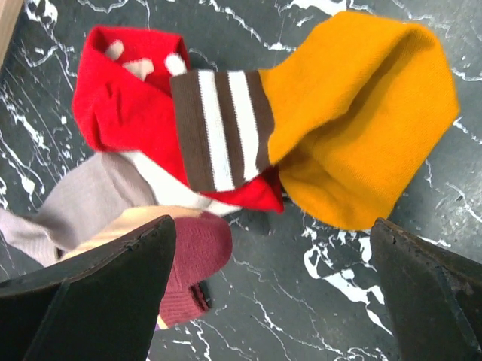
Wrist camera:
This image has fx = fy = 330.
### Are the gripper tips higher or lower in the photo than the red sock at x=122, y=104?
lower

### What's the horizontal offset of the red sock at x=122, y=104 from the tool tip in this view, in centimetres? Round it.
9 centimetres to the left

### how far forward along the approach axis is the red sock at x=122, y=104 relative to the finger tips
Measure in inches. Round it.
3 inches

